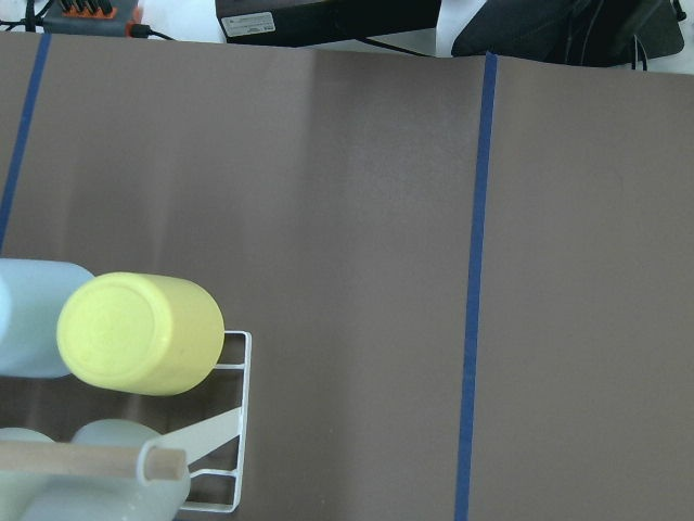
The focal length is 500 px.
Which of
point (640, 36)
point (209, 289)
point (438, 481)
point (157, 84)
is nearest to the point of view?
point (438, 481)

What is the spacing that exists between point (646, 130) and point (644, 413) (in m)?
0.227

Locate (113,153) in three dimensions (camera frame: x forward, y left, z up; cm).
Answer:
(43.2, 20.2, 9.1)

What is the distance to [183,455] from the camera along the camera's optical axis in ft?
0.728

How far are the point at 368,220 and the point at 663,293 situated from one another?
0.239m

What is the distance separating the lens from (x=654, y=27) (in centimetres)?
52.4

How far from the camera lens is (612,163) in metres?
0.411

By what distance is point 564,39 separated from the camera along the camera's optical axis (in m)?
0.503

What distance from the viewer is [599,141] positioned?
414 millimetres

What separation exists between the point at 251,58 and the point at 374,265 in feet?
0.702

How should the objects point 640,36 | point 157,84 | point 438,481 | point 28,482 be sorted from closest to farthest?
point 28,482 → point 438,481 → point 157,84 → point 640,36

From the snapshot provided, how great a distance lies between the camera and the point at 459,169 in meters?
0.416

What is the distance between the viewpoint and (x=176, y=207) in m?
0.421

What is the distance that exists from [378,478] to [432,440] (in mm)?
49

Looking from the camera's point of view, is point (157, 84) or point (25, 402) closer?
point (25, 402)

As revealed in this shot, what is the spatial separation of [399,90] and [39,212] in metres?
0.324

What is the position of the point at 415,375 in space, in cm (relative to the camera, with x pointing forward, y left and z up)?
(39.0, -5.2, -9.0)

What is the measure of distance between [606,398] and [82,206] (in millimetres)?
450

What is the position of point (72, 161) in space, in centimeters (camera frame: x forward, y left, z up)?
(43.2, 23.8, 8.4)

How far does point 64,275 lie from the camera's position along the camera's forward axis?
0.968 ft

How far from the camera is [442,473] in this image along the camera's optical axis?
376 mm

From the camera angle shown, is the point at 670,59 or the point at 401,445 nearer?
the point at 401,445
